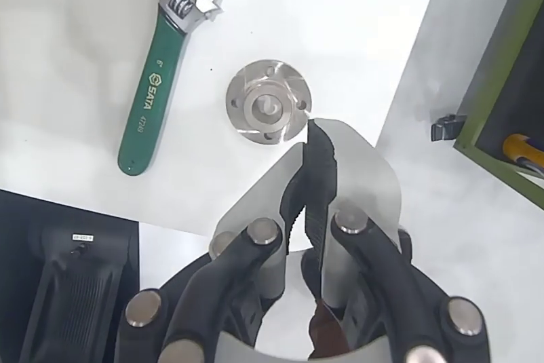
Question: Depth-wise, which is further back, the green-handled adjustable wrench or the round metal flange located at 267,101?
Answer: the round metal flange

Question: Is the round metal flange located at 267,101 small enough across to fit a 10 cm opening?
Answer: yes

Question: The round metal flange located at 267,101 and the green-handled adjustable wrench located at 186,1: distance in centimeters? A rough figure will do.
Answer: 8 cm

